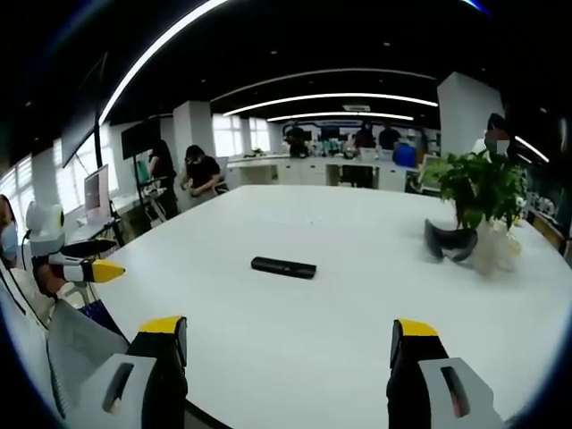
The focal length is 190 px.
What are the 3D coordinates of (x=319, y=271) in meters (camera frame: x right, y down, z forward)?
(0.071, 0.089, 0.407)

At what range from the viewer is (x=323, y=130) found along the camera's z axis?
418.9 cm

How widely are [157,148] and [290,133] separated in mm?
2763

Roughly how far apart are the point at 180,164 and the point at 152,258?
3653 mm

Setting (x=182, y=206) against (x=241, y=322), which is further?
(x=182, y=206)

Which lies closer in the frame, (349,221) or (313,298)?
(313,298)

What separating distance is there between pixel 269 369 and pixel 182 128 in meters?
4.147

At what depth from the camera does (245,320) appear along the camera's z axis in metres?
0.294

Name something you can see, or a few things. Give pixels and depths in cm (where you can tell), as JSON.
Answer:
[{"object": "remote control", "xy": [284, 266], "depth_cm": 41.3}, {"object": "plant", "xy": [481, 192]}, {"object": "counter", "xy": [340, 295], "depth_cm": 33.3}]

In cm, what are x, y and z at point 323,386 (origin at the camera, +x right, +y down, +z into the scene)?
(4.6, 20.1, 17.9)

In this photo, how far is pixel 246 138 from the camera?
4.829m

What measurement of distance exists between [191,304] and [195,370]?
0.505ft

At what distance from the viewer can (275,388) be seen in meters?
0.181

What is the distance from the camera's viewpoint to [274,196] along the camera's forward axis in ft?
3.290

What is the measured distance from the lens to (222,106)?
3.749 m

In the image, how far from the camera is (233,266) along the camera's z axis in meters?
0.444

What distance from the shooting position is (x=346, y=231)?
57.0 cm

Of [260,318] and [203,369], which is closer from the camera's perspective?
[203,369]
